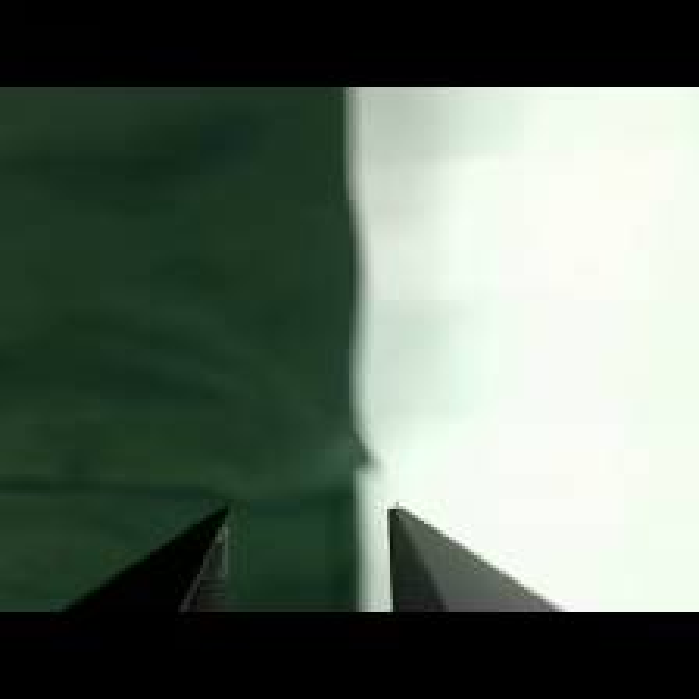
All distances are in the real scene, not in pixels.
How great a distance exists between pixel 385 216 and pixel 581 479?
103mm

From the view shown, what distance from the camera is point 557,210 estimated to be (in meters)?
0.201

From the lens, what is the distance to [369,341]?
22.5cm

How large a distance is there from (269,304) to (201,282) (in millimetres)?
23

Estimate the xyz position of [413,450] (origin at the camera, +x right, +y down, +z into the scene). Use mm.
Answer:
(36, 20, 234)

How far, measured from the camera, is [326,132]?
0.207 meters

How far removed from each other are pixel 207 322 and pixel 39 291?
60mm

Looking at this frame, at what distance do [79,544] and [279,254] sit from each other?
0.456 feet

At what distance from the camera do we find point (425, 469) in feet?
0.773

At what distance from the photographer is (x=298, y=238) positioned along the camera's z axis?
219mm

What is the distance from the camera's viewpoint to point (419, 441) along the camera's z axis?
0.233 metres

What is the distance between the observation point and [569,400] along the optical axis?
21.8cm

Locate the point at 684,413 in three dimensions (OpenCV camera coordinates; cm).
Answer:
(11.3, 0.7, 21.3)

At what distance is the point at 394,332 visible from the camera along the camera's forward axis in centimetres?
22.2

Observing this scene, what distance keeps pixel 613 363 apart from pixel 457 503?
0.066m

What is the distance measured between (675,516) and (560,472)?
0.122ft

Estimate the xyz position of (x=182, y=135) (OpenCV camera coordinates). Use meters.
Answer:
(-0.036, -0.076, 0.215)

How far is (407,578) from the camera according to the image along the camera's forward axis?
173 mm
